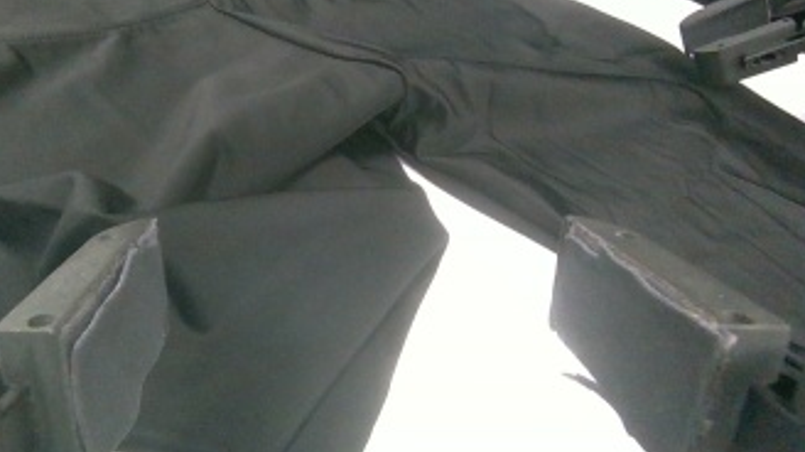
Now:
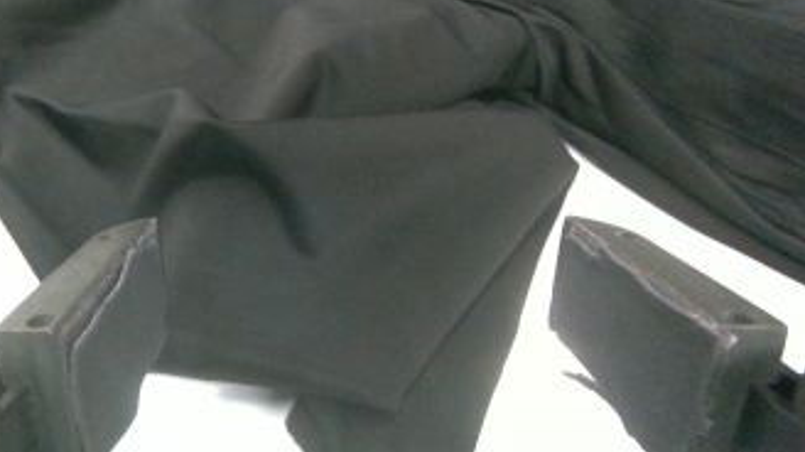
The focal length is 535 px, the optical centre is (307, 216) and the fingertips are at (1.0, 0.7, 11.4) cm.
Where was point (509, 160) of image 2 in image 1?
[381, 236]
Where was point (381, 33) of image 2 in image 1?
[280, 104]
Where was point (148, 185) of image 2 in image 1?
[48, 268]
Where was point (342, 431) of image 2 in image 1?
out of view
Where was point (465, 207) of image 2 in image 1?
[341, 275]
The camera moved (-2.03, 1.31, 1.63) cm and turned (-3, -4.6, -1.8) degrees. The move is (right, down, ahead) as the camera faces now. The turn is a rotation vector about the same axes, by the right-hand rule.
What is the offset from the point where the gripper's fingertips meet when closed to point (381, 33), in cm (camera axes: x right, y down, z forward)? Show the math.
In image 1: (280, 104)
Lens distortion: small
Without the rotation = (280, 104) rotated by (3, 4.6, 1.8) degrees = (327, 74)
Disparity in x = 327 - 381 = -54 px
Pixels from centre = 327 - 307 = 20 px
Depth = (focal length × move right - pixels from centre × move ahead) / disparity = (535 × (-2.03) - 20 × 1.63) / (-54) = (-1086.05 - 32.6) / (-54) = -1118.65 / (-54) = 20.7 cm
Right of the camera = (x - centre x) × depth / focal length = (381 - 307) × 20.7 / 535 = 2.9 cm
Down from the camera = (y - centre y) × depth / focal length = (33 - 216) × 20.7 / 535 = -7.1 cm
From the fingertips = (right, down, depth) - fingertips = (2.9, -7.1, 20.7) - (1.0, 0.7, 11.4) = (1.9, -7.8, 9.3) cm
Between the fingers? no
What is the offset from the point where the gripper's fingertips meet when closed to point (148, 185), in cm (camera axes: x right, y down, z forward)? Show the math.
In image 1: (48, 268)
Lens distortion: small
Without the rotation = (48, 268) rotated by (3, 4.6, 1.8) degrees = (99, 231)
Disparity in x = 99 - 148 = -49 px
Pixels from centre = 99 - 307 = -208 px
Depth = (focal length × move right - pixels from centre × move ahead) / disparity = (535 × (-2.03) - (-208) × 1.63) / (-49) = (-1086.05 - (-339.04)) / (-49) = -747.01 / (-49) = 15.2 cm
Right of the camera = (x - centre x) × depth / focal length = (148 - 307) × 15.2 / 535 = -4.5 cm
Down from the camera = (y - centre y) × depth / focal length = (185 - 216) × 15.2 / 535 = -0.9 cm
From the fingertips = (right, down, depth) - fingertips = (-4.5, -0.9, 15.2) - (1.0, 0.7, 11.4) = (-5.5, -1.6, 3.8) cm
Between the fingers? no
